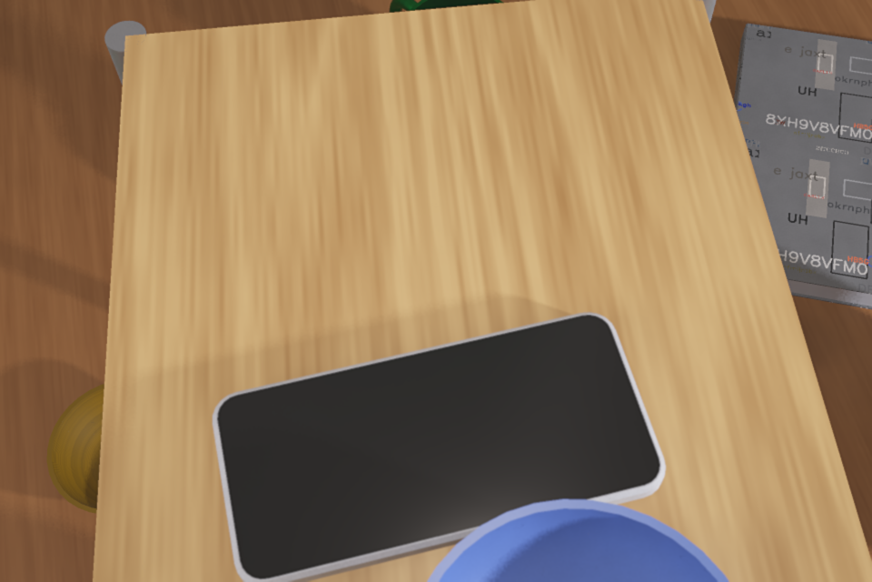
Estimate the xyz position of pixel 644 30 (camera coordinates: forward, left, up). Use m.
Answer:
(0.494, -0.092, 0.115)

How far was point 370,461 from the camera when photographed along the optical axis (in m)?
0.384

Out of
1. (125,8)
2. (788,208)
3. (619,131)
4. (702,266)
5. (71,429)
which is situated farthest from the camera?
(125,8)

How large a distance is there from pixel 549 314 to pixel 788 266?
40.0 cm

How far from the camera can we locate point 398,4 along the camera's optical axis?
834 millimetres

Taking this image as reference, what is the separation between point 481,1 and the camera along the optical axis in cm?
82.0

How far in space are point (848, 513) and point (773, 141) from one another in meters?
0.492

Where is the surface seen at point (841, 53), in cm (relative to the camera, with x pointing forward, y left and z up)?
(86.5, -31.4, 18.4)

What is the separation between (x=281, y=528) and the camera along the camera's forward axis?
37.3 centimetres

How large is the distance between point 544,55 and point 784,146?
0.392 meters

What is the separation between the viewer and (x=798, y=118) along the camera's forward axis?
0.833m

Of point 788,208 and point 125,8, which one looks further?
point 125,8

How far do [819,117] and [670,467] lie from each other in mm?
524

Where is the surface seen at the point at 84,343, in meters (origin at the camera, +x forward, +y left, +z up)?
(0.772, 0.243, -0.036)

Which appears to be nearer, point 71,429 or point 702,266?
point 702,266

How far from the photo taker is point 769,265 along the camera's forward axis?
1.413 feet

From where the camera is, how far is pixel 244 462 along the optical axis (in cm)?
38.5

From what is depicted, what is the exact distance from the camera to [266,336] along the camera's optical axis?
41.9cm

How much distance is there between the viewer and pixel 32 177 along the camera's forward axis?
2.773 ft

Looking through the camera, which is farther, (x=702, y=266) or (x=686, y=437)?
(x=702, y=266)

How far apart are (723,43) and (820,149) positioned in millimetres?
135

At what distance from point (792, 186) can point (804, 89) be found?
0.093m

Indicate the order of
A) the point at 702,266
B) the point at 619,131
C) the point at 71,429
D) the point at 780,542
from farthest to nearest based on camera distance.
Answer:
1. the point at 71,429
2. the point at 619,131
3. the point at 702,266
4. the point at 780,542
